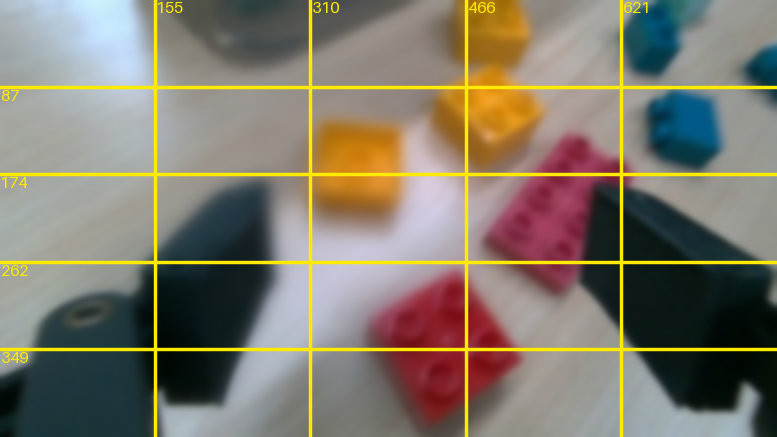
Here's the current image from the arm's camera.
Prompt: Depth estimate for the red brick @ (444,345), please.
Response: The camera is 12.4 cm from the red brick @ (444,345).

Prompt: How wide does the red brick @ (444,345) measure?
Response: I'd estimate 3.1 cm.

